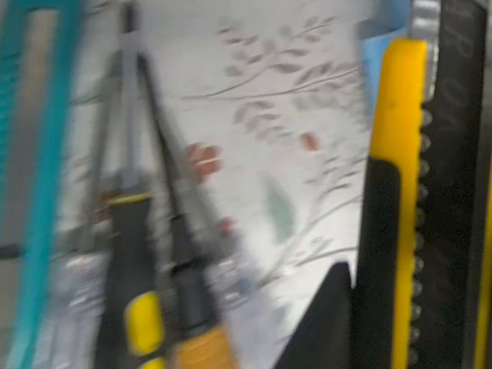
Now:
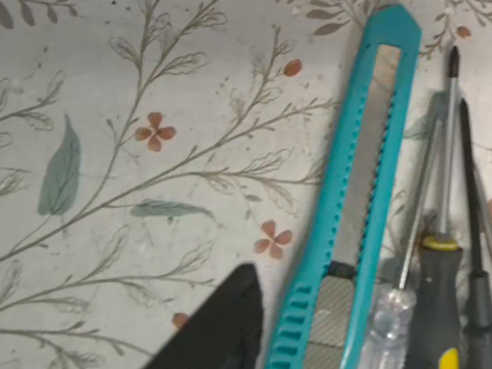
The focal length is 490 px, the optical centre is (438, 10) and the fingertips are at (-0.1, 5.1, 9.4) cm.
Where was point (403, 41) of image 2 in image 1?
[61, 4]
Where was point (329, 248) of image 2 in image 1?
out of view
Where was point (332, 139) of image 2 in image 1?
out of view
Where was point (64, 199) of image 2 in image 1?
out of view
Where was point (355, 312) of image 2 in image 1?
[27, 290]
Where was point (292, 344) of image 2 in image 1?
out of view
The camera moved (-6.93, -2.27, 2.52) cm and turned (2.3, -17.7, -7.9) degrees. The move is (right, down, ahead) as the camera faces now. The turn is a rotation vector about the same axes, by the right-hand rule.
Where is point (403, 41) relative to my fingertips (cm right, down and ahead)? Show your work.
In image 1: (61, 4)
Lens distortion: small
Corrected for the turn = (61, 4) rotated by (-2.3, 17.7, 7.9) degrees = (263, -11)
Parallax in x = 263 - 403 = -140 px
Pixels from centre = 263 - 438 = -175 px
Depth = (focal length × move right - pixels from centre × move ahead) / parallax = (490 × (-6.93) - (-175) × 2.52) / (-140) = (-3395.7 - (-441)) / (-140) = -2954.7 / (-140) = 21.1 cm
Right of the camera = (x - centre x) × depth / focal length = (403 - 438) × 21.1 / 490 = -1.5 cm
Down from the camera = (y - centre y) × depth / focal length = (41 - 10) × 21.1 / 490 = 1.3 cm
From the fingertips = (right, down, depth) - fingertips = (-1.5, 1.3, 21.1) - (-0.1, 5.1, 9.4) = (-1.4, -3.8, 11.7) cm
Would the fingertips close on that exact spot? no
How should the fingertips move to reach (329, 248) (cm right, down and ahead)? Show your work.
In image 1: out of view, so can't triangulate
Depth ≈ 19.2 cm
Right of the camera ≈ -4.3 cm
Down from the camera ≈ 8.7 cm
From the fingertips = (right, down, depth) - fingertips = (-4.3, 8.7, 19.2) - (-0.1, 5.1, 9.4) = (-4.2, 3.6, 9.8) cm
Would the fingertips close on that exact spot? no
